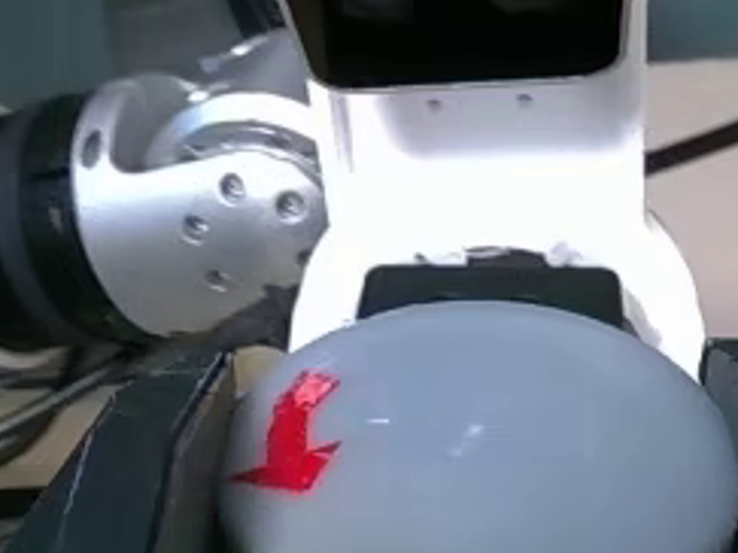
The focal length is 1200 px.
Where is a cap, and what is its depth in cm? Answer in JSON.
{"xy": [484, 472], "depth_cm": 11.4}
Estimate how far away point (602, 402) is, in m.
0.121
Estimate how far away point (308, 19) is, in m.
0.160
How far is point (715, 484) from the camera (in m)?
0.114
